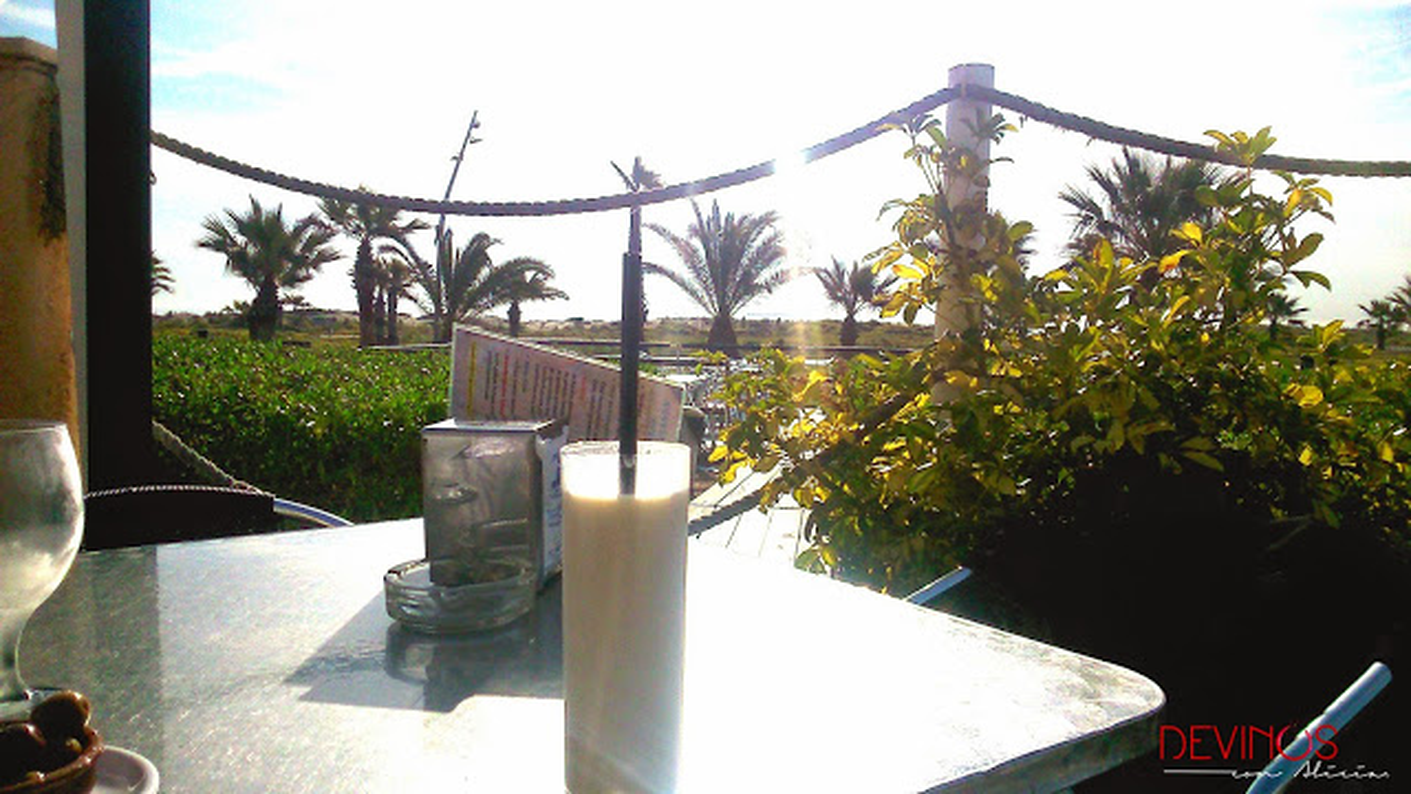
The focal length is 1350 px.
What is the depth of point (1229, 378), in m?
1.685
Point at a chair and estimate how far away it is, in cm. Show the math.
Pixel: (186, 514)
Endpoints: (84, 517), (347, 521)
Size in the image = sqrt((347 - 84)^2 + (521 - 517)^2) = 263 px
Real size: about 37.5 cm
Depth = focal length * real size / size in the image = 1350 * 37.5 / 263 = 192.5 cm
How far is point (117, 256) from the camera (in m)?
2.079
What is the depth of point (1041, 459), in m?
1.763
